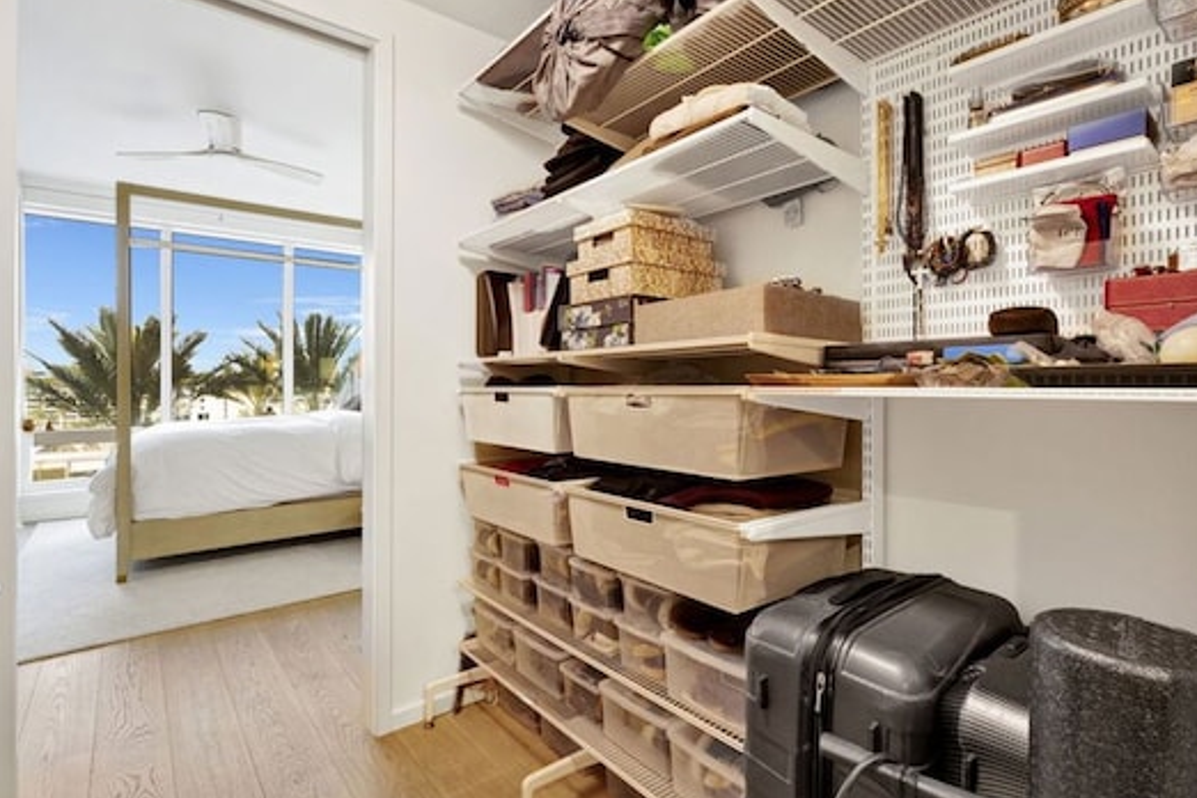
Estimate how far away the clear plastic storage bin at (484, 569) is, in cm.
205.8
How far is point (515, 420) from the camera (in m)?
1.859
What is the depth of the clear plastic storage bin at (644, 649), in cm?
148.7
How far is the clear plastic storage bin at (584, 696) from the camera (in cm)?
171.7
